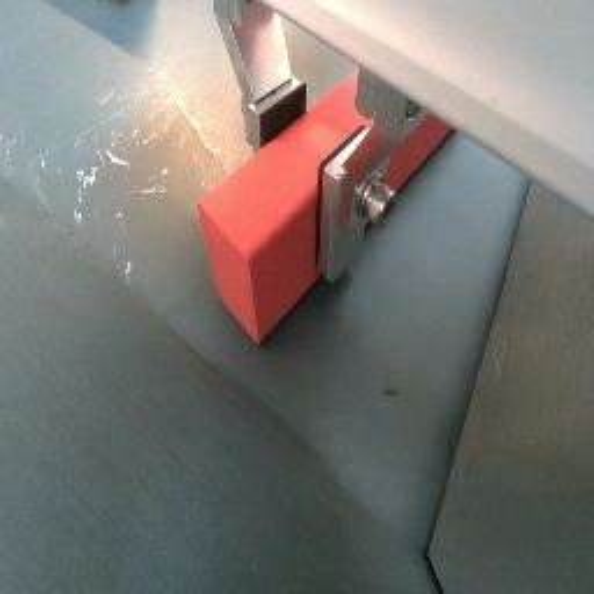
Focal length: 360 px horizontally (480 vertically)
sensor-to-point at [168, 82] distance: 20.1 centimeters
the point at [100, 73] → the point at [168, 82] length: 3.9 centimeters
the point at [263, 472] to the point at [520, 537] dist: 6.7 centimeters
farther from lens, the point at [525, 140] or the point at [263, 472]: The point at [263, 472]
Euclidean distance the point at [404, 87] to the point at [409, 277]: 8.9 centimeters
